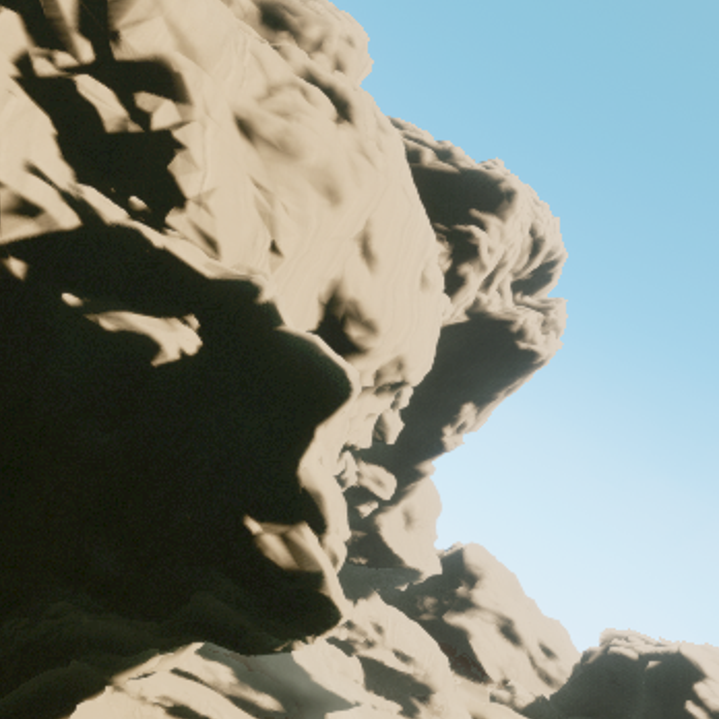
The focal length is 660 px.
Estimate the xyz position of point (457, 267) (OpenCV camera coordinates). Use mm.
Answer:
(7412, -6646, 48027)

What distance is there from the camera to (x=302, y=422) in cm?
1466

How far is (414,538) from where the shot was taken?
2772 inches

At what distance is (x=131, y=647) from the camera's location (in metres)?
19.1

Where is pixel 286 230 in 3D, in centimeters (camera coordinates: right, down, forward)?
(-202, -383, 2066)

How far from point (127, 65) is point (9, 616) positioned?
1600 cm

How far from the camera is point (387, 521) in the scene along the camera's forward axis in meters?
66.2

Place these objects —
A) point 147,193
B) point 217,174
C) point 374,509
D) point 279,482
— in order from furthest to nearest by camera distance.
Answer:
point 374,509, point 217,174, point 147,193, point 279,482

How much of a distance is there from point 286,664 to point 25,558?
130 ft

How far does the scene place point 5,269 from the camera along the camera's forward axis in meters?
14.7

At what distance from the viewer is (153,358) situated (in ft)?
45.3

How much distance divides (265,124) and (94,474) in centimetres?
1454

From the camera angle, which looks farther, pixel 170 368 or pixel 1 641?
pixel 1 641

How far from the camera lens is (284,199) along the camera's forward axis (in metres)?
21.9

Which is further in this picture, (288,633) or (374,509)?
(374,509)

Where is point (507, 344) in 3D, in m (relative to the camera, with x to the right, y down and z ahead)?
(13.17, -1.31, 56.68)

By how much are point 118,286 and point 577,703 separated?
5595cm

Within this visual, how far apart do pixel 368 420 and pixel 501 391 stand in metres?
35.8

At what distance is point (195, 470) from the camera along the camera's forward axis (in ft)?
47.0

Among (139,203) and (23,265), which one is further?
(139,203)

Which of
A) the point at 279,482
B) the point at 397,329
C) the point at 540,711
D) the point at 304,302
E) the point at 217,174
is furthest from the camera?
the point at 540,711

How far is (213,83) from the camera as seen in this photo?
23.7 m

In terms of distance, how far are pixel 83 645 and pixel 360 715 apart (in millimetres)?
45184
